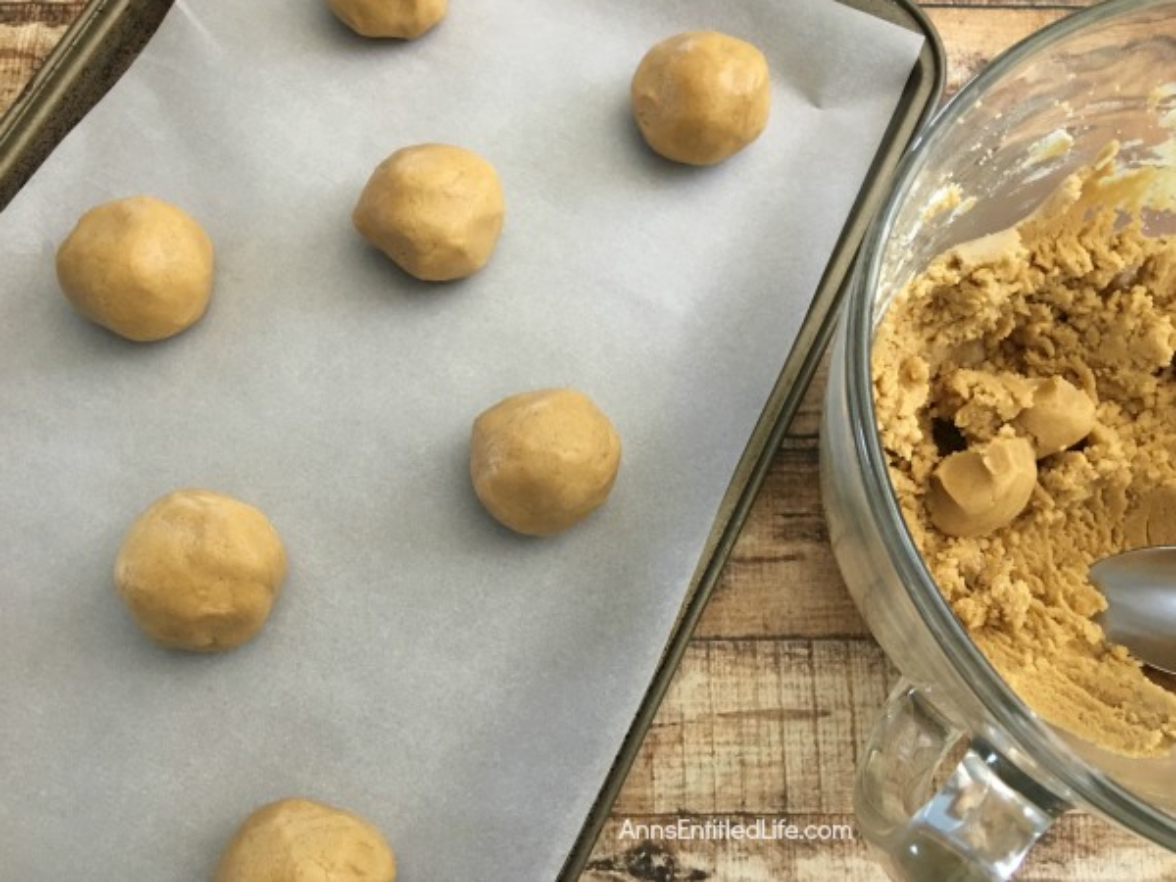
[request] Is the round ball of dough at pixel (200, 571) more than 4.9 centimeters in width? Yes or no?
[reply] no
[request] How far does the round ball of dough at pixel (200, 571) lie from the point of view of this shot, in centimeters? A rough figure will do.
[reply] Around 40 centimeters.
